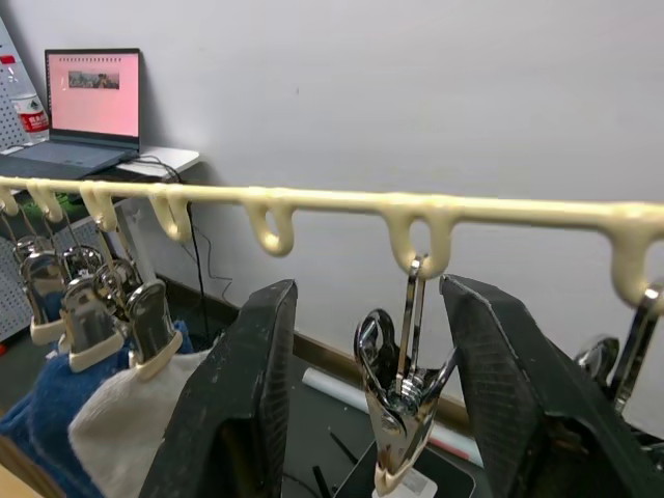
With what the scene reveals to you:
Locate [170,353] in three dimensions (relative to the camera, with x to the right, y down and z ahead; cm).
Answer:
(-6.6, 4.3, 16.4)

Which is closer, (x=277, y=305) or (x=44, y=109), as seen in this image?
(x=277, y=305)

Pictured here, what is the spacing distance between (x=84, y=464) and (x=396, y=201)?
168 mm

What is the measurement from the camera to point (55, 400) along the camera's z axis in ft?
0.541

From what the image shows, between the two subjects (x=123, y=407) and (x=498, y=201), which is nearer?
(x=498, y=201)

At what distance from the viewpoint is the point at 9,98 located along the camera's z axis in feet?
3.692

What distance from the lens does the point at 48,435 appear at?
0.166 metres

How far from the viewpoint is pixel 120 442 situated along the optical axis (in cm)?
16.7

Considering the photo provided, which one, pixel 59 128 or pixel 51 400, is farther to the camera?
pixel 59 128

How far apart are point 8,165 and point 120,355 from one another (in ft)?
3.528

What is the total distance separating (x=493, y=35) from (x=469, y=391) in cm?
64.2

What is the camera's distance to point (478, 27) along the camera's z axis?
1.946ft

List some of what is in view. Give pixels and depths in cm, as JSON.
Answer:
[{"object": "empty metal clip", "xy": [399, 416], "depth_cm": 9.8}]

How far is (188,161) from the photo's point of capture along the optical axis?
0.973m

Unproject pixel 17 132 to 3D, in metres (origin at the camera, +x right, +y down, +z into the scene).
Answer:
(-0.915, -0.333, 1.159)

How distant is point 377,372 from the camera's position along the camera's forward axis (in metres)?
0.097

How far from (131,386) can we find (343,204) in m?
0.123

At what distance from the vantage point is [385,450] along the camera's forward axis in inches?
4.18
